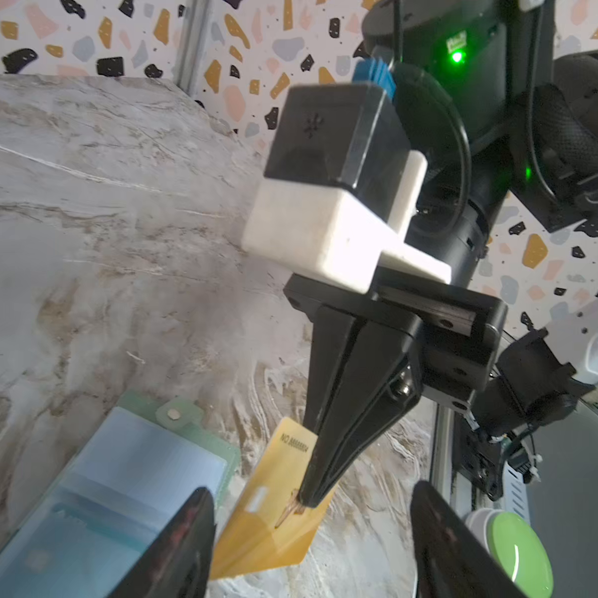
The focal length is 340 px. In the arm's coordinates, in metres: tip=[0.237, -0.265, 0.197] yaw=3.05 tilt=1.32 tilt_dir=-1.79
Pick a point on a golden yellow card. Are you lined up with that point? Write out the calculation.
Golden yellow card: pixel (269, 532)
Spot straight below the gripper: (251, 555)
Gap right in the image ≈ 0.006 m
Gap up in the image ≈ 0.008 m
Image right, in the arm's axes = (cos(yaw), sin(yaw)) = (cos(3.05), sin(3.05)) = (-0.996, 0.091)
Image up, in the arm's axes = (-sin(yaw), cos(yaw)) = (-0.091, -0.996)
Move = gap right × image right + gap up × image up = 0.006 × (-0.996, 0.091) + 0.008 × (-0.091, -0.996) = (-0.007, -0.007) m
Goal = tip + move = (0.237, -0.265) + (-0.007, -0.007) = (0.230, -0.272) m
Length of the move = √((-0.007)² + (-0.007)²) = 0.010 m
Lined up (within 0.02 m)? 0.010 < 0.02, so yes
